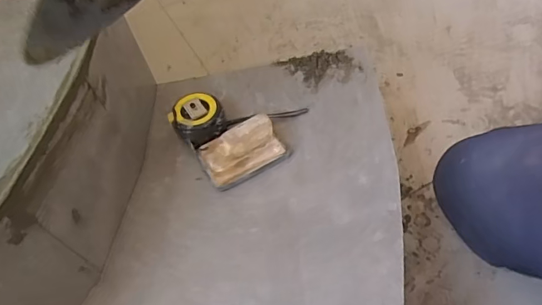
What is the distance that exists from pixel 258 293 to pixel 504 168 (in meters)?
0.335

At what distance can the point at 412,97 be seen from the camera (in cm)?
86.6

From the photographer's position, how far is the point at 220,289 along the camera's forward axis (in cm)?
47.1

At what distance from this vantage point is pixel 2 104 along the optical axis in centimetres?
43.0

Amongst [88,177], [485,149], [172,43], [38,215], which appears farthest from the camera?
[172,43]

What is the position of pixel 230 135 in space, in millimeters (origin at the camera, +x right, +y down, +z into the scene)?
(-49, -21, 534)

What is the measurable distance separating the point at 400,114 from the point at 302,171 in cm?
36.5

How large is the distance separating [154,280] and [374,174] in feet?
0.940

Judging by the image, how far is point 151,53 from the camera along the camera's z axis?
1.015 m

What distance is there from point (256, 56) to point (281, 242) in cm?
61.4

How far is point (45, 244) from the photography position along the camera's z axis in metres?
0.408

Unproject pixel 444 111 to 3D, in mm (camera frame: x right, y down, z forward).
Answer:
(329, -77, 832)

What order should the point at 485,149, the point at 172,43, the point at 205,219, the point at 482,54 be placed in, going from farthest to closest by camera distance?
the point at 172,43
the point at 482,54
the point at 485,149
the point at 205,219

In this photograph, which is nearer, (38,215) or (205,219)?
(38,215)

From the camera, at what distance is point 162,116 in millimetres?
620

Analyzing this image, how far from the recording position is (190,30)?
1064 millimetres

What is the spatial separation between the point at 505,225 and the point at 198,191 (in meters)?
0.367

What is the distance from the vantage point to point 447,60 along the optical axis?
91.7cm

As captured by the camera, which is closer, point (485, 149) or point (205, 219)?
point (205, 219)

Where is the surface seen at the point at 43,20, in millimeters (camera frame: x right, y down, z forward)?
(-190, -110, 367)

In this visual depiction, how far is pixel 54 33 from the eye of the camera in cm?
38.0

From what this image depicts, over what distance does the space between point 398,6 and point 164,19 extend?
21.61 inches

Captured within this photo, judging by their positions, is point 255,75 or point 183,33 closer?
point 255,75
